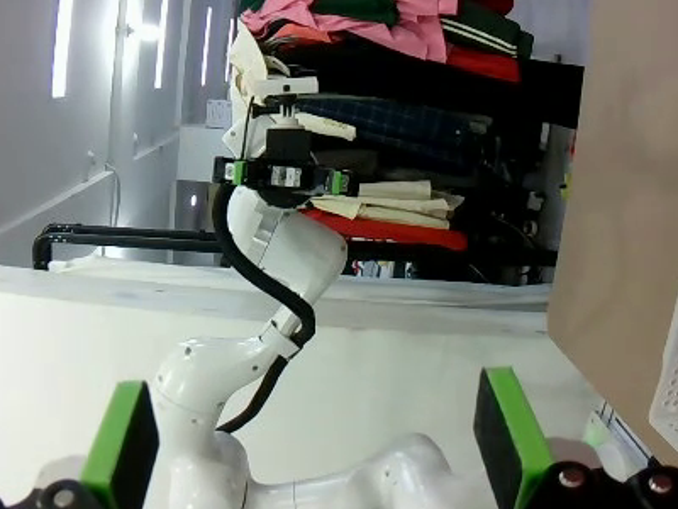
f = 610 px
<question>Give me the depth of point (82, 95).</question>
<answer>289cm</answer>
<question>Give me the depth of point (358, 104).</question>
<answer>184cm</answer>
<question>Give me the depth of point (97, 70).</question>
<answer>306cm</answer>
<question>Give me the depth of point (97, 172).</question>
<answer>328cm</answer>
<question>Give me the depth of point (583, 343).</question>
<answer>86cm</answer>
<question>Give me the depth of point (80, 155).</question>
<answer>301cm</answer>
